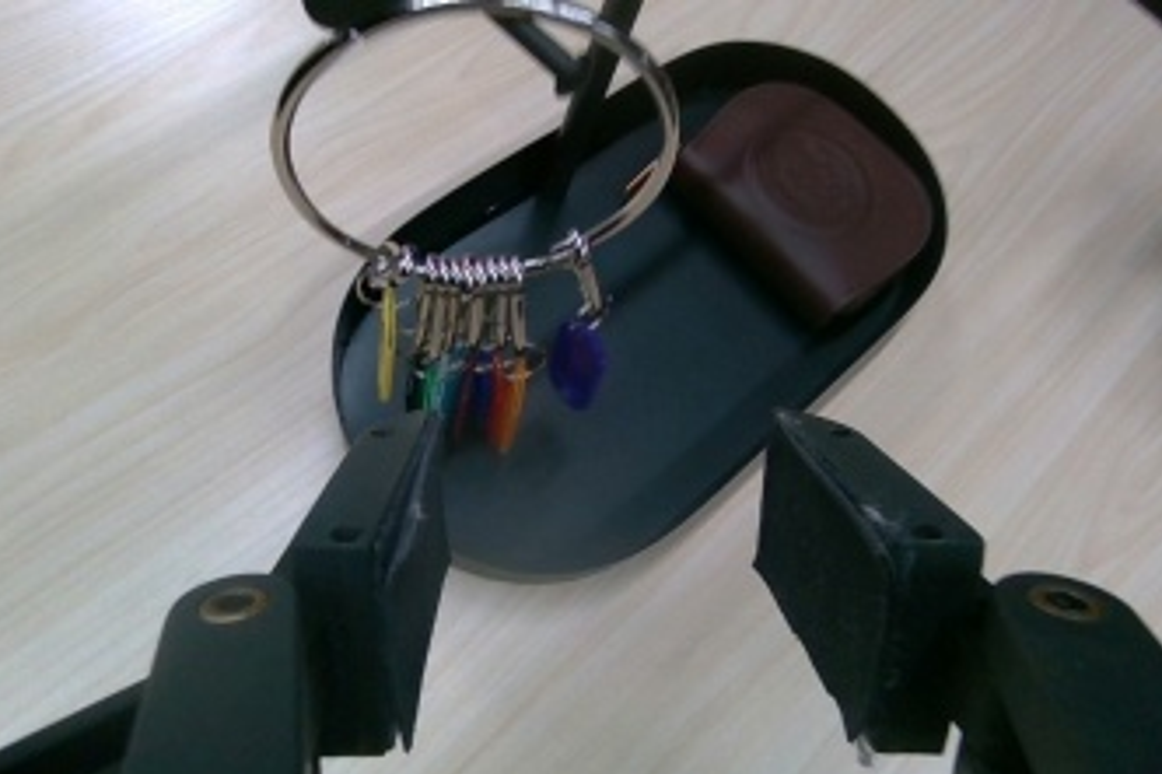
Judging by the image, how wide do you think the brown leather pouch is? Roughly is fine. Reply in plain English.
About 104 millimetres across.
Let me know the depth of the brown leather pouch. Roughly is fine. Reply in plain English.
324 millimetres, roughly.
